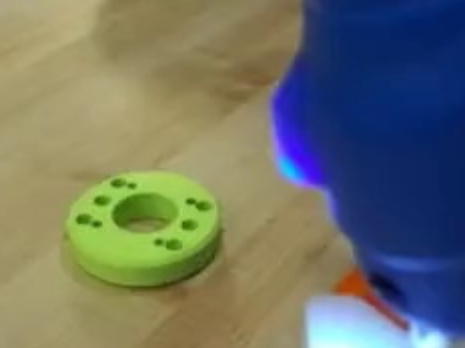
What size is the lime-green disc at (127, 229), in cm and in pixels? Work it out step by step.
Real size ≈ 8.8 cm
Opposite edges: (65, 229), (219, 229)
Apparent size = 219 − 65 = 154 px
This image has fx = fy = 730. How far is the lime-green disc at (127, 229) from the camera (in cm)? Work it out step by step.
Distance from the camera = focal length × real size / apparent size = 730 × 8.8 / 154 = 41.7 cm
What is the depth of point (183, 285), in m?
0.412
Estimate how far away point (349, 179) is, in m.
0.119
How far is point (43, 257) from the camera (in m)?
0.425
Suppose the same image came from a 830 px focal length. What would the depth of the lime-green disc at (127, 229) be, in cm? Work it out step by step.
Distance from the camera = focal length × real size / apparent size = 830 × 8.8 / 154 = 47.4 cm
